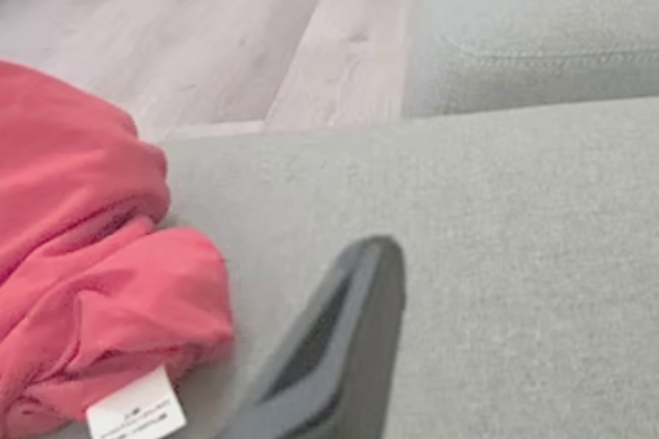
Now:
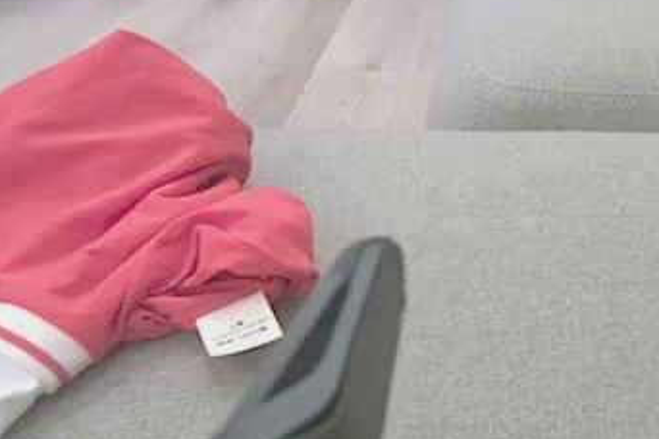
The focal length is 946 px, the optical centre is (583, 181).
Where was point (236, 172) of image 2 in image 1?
[147, 209]
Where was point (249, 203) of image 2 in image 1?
[142, 257]
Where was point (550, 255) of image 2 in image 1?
[516, 273]
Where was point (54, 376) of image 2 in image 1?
out of view
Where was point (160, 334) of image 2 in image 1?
[49, 428]
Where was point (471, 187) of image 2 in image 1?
[426, 193]
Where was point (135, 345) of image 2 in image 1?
out of view
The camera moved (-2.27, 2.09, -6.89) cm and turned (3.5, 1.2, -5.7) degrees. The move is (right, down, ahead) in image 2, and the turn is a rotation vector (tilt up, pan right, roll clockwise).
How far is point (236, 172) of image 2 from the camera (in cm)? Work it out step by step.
In image 1: (147, 209)
Lens distortion: small
With the camera's turn undone = (147, 209) rotated by (-3.5, -1.2, 5.7) degrees = (118, 222)
Shift in x = 118 − 236 = -118 px
Pixels from centre = 118 − 583 = -465 px
Depth = (focal length × move right − pixels from centre × move ahead) ÷ shift = (946 × (-2.27) − (-465) × (-6.89)) ÷ (-118) = (-2147.42 − 3203.85) ÷ (-118) = -5351.27 ÷ (-118) = 45.3 cm
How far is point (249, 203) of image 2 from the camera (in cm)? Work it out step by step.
In image 1: (142, 257)
Lens distortion: small
With the camera's turn undone = (142, 257) rotated by (-3.5, -1.2, 5.7) degrees = (107, 270)
Shift in x = 107 − 249 = -142 px
Pixels from centre = 107 − 583 = -476 px
Depth = (focal length × move right − pixels from centre × move ahead) ÷ shift = (946 × (-2.27) − (-476) × (-6.89)) ÷ (-142) = (-2147.42 − 3279.64) ÷ (-142) = -5427.06 ÷ (-142) = 38.2 cm
